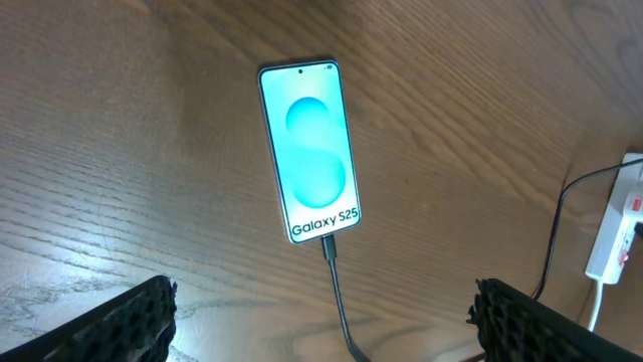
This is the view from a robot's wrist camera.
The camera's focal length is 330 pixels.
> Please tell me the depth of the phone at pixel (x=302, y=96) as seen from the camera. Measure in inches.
about 10.3 in
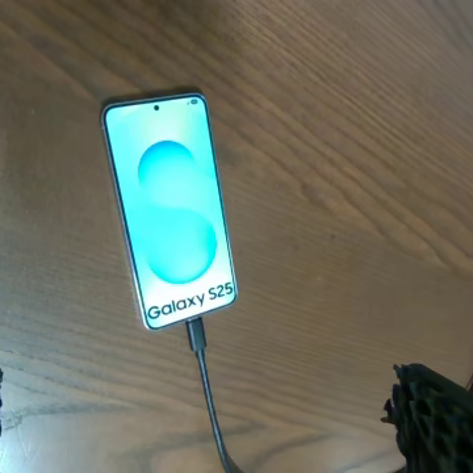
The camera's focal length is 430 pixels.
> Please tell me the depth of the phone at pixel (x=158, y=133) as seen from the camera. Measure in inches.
about 10.5 in
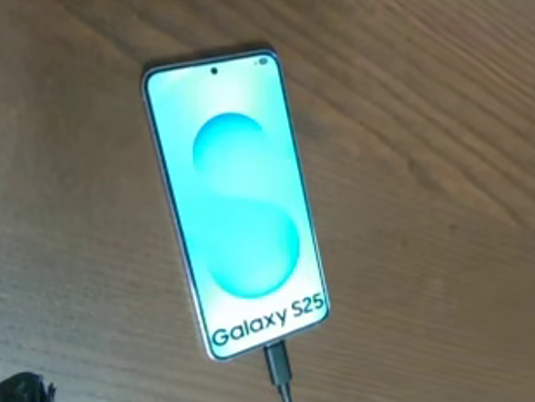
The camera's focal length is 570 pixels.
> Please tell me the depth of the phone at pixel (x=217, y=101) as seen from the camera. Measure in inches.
about 10.8 in
